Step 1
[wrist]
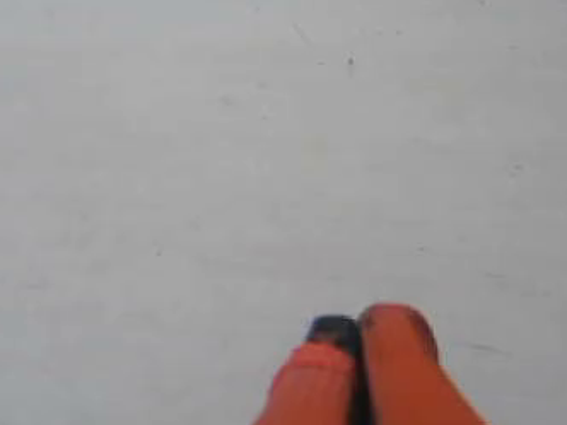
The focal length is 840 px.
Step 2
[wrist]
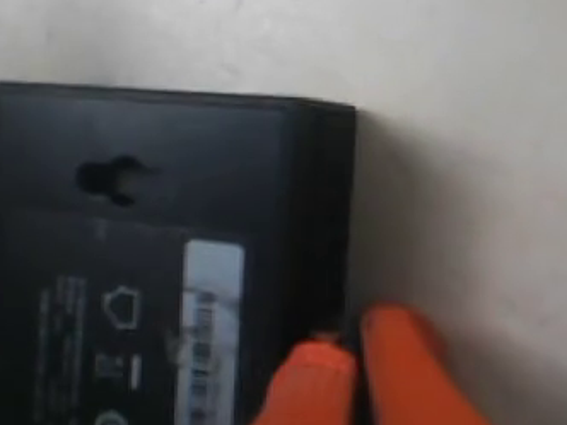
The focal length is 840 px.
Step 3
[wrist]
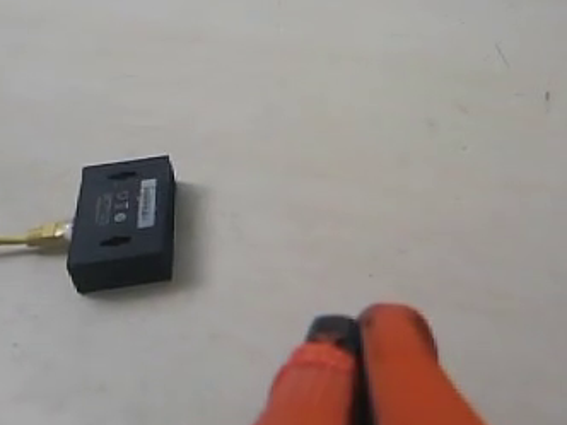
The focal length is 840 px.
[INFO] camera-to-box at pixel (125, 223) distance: 19.1 inches.
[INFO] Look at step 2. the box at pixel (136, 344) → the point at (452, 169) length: 2.1 inches.
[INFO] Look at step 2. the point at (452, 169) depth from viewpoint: 5.2 inches.
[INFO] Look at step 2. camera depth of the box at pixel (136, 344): 4.9 inches.
